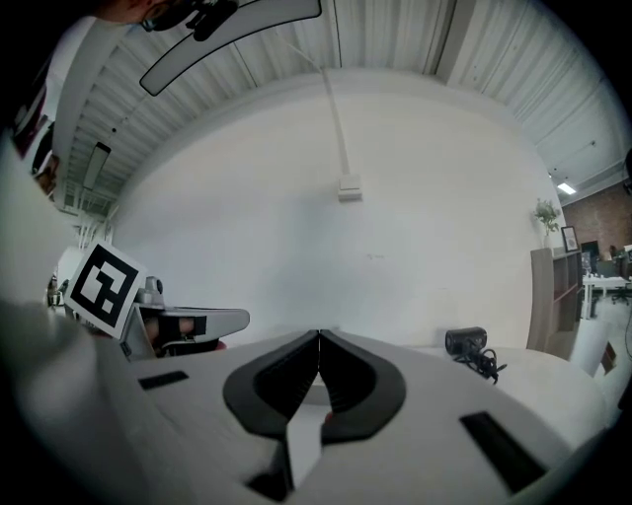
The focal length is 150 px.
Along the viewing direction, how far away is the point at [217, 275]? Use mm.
~596 millimetres.
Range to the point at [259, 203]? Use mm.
~599 millimetres.
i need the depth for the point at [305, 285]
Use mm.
~523 millimetres.
